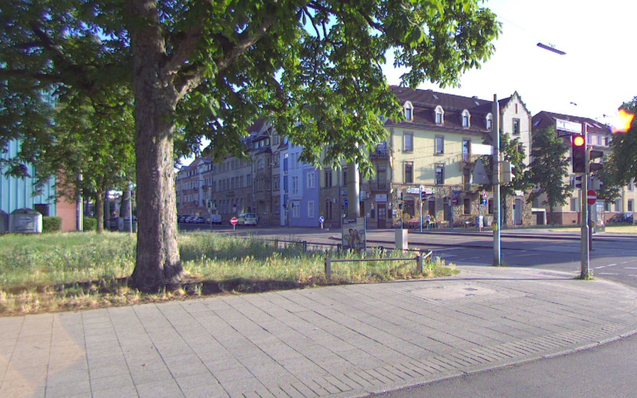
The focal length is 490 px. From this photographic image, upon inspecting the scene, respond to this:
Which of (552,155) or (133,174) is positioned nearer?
(133,174)

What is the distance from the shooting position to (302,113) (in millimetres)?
12184

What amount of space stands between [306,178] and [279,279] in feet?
201

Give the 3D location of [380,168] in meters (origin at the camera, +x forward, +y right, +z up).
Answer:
(55.93, 7.19, 3.41)

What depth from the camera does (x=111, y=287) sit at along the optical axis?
7664 millimetres

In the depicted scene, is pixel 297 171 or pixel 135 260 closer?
pixel 135 260

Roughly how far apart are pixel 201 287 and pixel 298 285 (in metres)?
1.54

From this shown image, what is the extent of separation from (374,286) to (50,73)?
25.1 ft

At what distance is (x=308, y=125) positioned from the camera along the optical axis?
1242cm

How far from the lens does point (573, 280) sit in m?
9.13

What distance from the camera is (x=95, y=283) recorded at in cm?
779

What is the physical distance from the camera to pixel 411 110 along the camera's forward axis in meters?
57.4

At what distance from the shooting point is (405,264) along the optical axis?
417 inches

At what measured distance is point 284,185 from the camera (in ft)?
251

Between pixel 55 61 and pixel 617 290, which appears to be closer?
pixel 617 290

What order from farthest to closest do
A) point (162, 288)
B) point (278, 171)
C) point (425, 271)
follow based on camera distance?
point (278, 171)
point (425, 271)
point (162, 288)

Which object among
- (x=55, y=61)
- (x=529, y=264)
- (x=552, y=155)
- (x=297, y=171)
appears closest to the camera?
(x=55, y=61)

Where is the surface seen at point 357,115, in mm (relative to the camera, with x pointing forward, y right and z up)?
(10546, 849, 1728)

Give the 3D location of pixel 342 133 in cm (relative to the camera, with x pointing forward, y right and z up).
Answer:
(1189, 60, 153)

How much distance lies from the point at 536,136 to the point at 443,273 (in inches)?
1757

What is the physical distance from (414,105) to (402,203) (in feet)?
42.7

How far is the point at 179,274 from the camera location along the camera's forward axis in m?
8.23

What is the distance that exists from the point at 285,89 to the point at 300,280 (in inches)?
257
